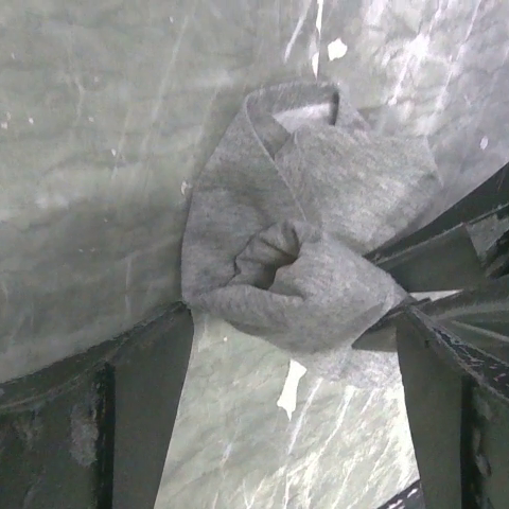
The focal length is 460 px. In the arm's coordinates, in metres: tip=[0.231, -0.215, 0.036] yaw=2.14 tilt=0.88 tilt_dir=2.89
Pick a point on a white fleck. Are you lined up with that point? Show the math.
White fleck: at (338, 48)
Where the gripper would land, going straight down: (291, 311)
Error right in the image ≈ 0.038 m
Error up in the image ≈ 0.082 m
Image right, in the arm's axes = (cos(yaw), sin(yaw)) = (cos(2.14), sin(2.14)) = (-0.539, 0.842)
Image up, in the arm's axes = (-sin(yaw), cos(yaw)) = (-0.842, -0.539)
Move = error right × image right + error up × image up = 0.038 × (-0.539, 0.842) + 0.082 × (-0.842, -0.539) = (-0.090, -0.012) m
New position = tip + move = (0.231, -0.215) + (-0.090, -0.012) = (0.141, -0.227) m
Length of the move = √((-0.090)² + (-0.012)²) = 0.091 m
Lined up (within 0.02 m)? 0.091 ≥ 0.02, so no
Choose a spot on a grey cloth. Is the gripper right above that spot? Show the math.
Grey cloth: at (313, 188)
Where the gripper would land, going straight down: (291, 311)
Error right in the image ≈ 0.023 m
Error up in the image ≈ 0.035 m
Image right, in the arm's axes = (cos(yaw), sin(yaw)) = (cos(2.14), sin(2.14)) = (-0.539, 0.842)
Image up, in the arm's axes = (-sin(yaw), cos(yaw)) = (-0.842, -0.539)
Move = error right × image right + error up × image up = 0.023 × (-0.539, 0.842) + 0.035 × (-0.842, -0.539) = (-0.042, 0.001) m
New position = tip + move = (0.231, -0.215) + (-0.042, 0.001) = (0.189, -0.214) m
Length of the move = √((-0.042)² + 0.001²) = 0.042 m
Lined up (within 0.02 m)? 0.042 ≥ 0.02, so no
